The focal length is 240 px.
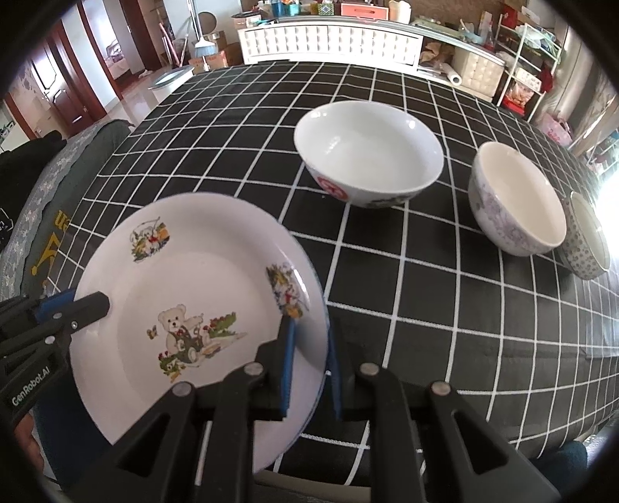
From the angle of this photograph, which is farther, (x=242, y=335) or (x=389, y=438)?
(x=242, y=335)

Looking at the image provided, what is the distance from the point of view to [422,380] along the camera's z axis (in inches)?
5.17

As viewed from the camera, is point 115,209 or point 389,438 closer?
point 389,438

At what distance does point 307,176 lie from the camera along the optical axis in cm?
20.3

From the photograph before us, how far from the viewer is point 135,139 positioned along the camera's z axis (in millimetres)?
269

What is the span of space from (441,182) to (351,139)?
9.8 centimetres

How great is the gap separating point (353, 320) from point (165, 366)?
4.91 inches

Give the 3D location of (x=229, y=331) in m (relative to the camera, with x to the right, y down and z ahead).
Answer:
(-0.045, 0.038, 0.121)

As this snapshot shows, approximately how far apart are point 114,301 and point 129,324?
22 millimetres

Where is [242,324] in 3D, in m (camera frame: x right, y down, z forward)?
(-0.037, 0.033, 0.121)

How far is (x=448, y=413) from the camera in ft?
0.16

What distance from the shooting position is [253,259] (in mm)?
124

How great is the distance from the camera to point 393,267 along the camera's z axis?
6.50 inches

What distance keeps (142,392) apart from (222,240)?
11.4 cm

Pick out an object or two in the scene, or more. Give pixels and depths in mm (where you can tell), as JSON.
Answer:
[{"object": "small patterned bowl", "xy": [588, 240]}, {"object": "large white bowl", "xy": [367, 153], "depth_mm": 184}, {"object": "floral bowl", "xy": [518, 197]}]

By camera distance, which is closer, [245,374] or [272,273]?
[245,374]

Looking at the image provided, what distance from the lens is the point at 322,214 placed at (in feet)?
0.61

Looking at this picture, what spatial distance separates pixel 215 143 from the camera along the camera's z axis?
234 millimetres
